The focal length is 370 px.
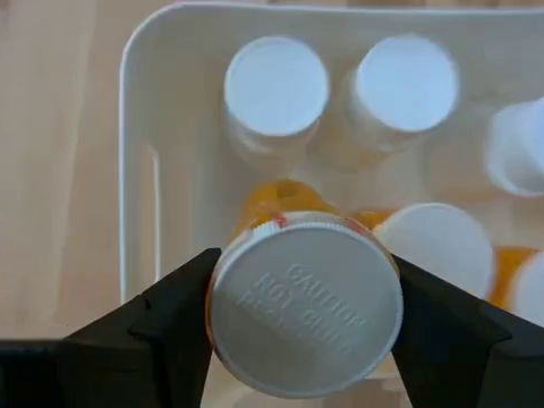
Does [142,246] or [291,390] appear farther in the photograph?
[142,246]

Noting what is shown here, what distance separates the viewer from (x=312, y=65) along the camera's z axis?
5.20 inches

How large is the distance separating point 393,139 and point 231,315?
97 millimetres

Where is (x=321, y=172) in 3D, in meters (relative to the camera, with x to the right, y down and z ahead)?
(0.027, -0.017, 0.202)

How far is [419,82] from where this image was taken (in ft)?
0.440

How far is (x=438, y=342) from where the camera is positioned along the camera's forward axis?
0.235 feet

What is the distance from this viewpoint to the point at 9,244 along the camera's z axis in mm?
192

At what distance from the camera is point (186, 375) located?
0.076m

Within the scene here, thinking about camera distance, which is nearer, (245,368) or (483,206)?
(245,368)

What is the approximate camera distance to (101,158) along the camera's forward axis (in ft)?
0.643

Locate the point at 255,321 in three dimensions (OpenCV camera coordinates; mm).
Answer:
(-4, 28, 86)

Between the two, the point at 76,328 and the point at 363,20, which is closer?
the point at 363,20

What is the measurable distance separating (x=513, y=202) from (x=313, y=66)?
0.155m

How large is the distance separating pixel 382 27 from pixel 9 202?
0.200m

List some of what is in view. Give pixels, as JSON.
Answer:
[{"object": "basket", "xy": [137, 170]}]

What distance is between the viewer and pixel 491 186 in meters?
0.210

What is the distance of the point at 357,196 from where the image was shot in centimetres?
20.3

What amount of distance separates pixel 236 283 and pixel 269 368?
2.3 cm
